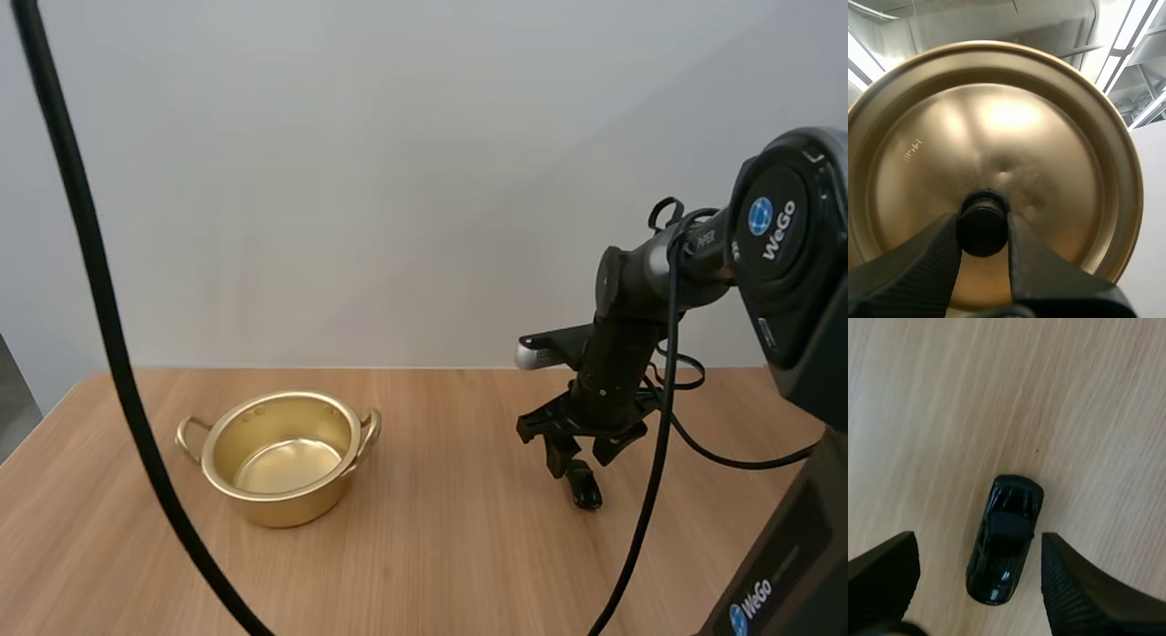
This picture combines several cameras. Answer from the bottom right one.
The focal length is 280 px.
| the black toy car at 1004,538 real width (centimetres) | 2.7 |
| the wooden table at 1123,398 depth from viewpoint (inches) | 5.7 |
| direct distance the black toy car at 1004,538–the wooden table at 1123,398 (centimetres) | 9.4 |
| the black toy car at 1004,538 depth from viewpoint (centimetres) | 13.6 |
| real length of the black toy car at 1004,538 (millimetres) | 68 |
